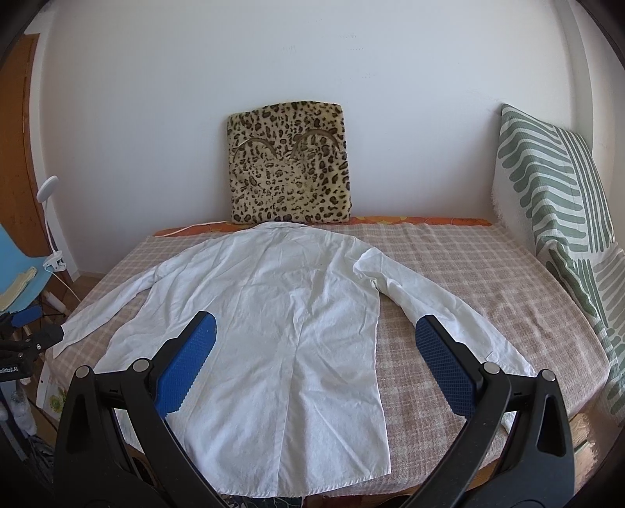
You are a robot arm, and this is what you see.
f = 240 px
(1) How far off is the spot at pixel 374,202 from whoever took this picture?
Solution: 0.78 m.
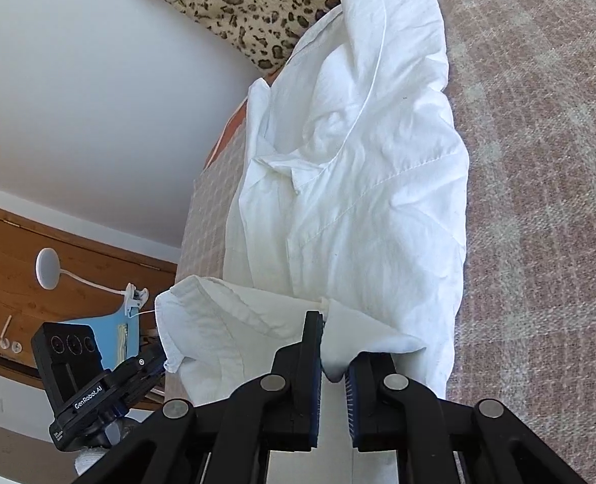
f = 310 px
(2) How far off is the spot at pixel 160,126 from whoever took this picture?
Solution: 0.75 m.
